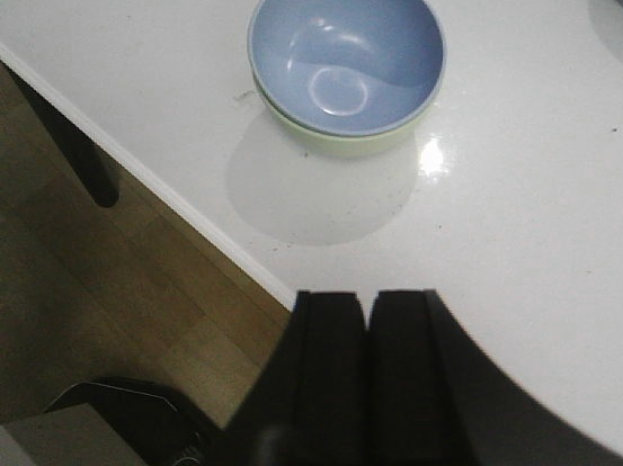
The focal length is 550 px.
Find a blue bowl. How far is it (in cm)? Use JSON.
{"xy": [346, 43], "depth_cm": 43.2}
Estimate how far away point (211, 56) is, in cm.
46.2
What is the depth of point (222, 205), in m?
0.40
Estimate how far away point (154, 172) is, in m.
0.41
